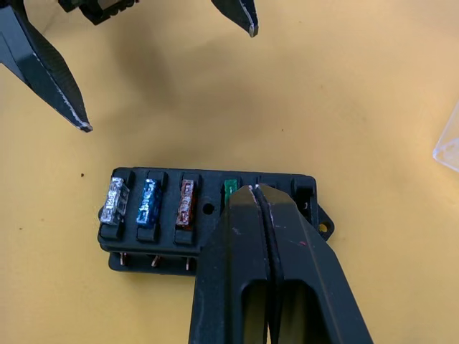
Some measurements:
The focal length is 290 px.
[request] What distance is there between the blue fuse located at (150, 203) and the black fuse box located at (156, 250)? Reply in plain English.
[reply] The distance is about 0.019 meters.
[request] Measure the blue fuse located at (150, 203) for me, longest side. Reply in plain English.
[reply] Maybe 0.020 meters.
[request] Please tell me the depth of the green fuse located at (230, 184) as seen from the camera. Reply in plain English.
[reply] Looks like 0.126 meters.
